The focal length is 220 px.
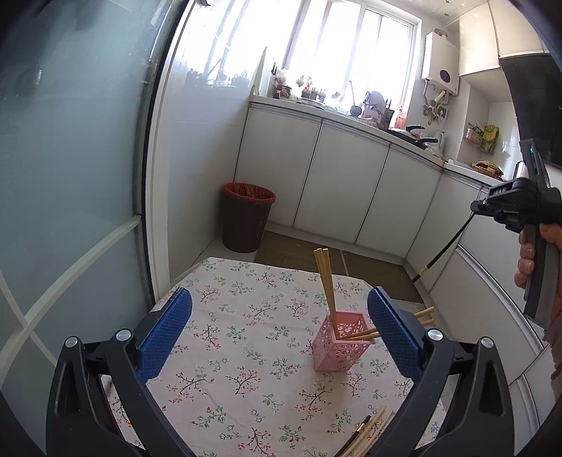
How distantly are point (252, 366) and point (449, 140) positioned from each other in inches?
77.32

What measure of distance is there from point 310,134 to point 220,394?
1.145 meters

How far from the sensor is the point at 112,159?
21.4cm

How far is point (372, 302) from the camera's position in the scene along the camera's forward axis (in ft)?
0.343

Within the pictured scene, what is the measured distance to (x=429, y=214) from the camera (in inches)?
44.57

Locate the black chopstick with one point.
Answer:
(443, 251)

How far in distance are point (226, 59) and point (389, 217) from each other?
1190 millimetres

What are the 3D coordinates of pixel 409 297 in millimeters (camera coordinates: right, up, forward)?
(737, -391, 1048)

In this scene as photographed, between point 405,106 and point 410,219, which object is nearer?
point 410,219

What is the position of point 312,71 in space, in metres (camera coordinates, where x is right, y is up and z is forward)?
(0.260, 1.304, 1.436)

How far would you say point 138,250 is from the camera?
0.328 meters

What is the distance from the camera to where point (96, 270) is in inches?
8.70

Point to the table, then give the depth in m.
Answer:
(225,352), 0.332 m

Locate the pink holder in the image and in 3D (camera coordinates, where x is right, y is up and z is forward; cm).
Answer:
(339, 343), at (8.9, -17.3, 29.0)

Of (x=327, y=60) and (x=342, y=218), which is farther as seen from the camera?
(x=327, y=60)

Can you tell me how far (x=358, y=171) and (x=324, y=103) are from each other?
2.587ft

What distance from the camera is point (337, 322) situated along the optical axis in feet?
1.195

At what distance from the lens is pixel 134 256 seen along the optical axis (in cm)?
32.0

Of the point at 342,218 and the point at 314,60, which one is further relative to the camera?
the point at 314,60

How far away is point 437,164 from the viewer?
1026 mm
